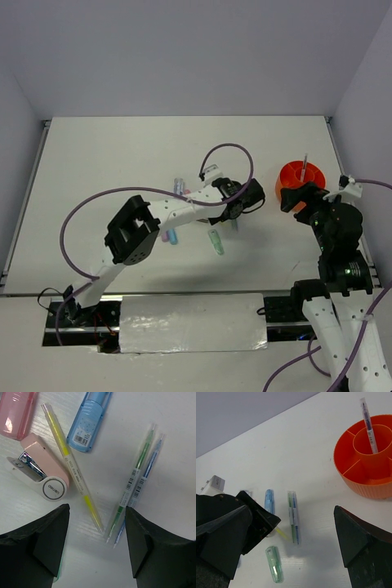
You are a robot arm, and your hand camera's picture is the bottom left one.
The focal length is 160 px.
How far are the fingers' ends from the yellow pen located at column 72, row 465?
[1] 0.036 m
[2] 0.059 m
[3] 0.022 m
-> 2
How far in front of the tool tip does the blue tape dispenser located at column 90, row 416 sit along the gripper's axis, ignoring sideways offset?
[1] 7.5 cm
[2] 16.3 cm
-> 1
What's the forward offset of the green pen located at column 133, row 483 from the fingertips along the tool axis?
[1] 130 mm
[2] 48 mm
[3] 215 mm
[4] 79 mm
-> 2
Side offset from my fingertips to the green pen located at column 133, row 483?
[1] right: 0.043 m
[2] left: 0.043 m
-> 1
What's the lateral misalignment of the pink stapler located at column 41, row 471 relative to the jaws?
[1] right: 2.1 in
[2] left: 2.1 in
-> 2
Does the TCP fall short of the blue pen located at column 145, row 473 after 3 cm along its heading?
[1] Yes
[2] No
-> 1
